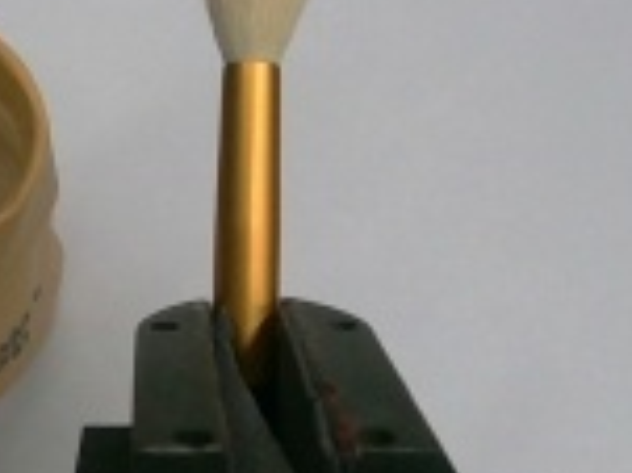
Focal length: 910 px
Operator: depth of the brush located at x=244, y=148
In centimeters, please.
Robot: Roughly 11.7cm
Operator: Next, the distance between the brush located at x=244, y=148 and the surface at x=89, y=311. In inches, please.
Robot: Roughly 5.2in
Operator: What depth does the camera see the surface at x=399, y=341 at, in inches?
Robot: Roughly 10.1in
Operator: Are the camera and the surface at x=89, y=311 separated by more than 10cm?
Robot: Yes
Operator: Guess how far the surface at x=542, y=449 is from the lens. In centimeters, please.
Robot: Roughly 25.0cm
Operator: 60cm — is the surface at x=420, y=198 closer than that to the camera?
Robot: Yes
